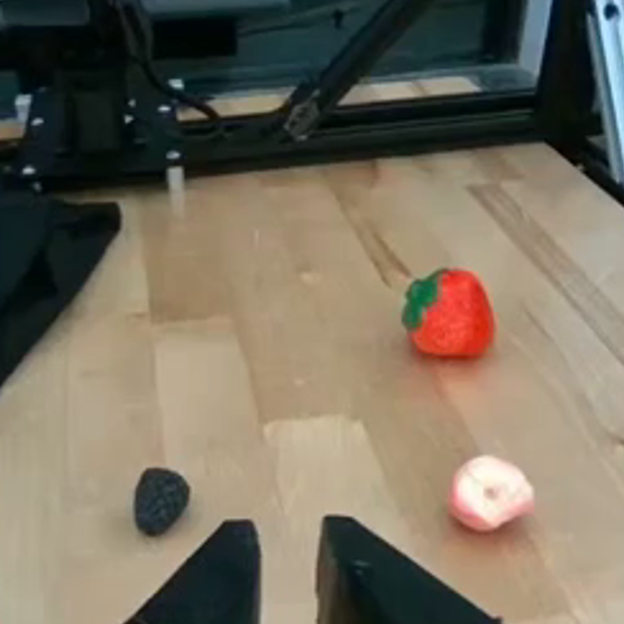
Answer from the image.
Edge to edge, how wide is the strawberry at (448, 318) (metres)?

0.044

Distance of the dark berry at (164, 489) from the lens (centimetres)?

34.2

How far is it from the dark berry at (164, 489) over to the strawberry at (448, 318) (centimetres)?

17.1

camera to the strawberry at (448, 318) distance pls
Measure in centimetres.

41.0

